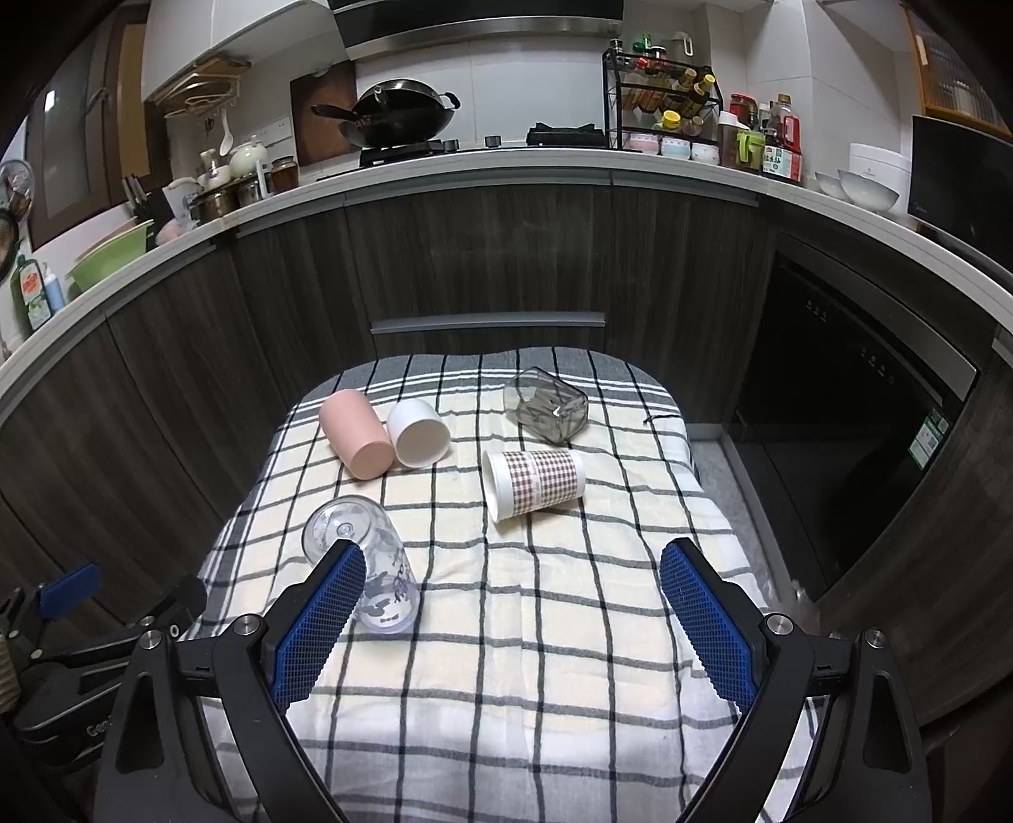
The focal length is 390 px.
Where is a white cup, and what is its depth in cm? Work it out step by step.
Location: (420, 438)
Edges: (407, 399), (430, 465)
Span in pixels = sqrt((430 - 407)^2 + (465 - 399)^2) = 70 px
Real span ≈ 8.4 cm
Distance from the camera = focal length * real span / span in pixels = 390 * 8.4 / 70 = 46.8 cm
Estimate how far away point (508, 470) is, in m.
0.361
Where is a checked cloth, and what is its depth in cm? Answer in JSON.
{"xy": [546, 687], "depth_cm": 26.1}
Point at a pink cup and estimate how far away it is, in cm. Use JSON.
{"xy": [356, 435], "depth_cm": 42.2}
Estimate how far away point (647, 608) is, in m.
0.307
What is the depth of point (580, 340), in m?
0.934
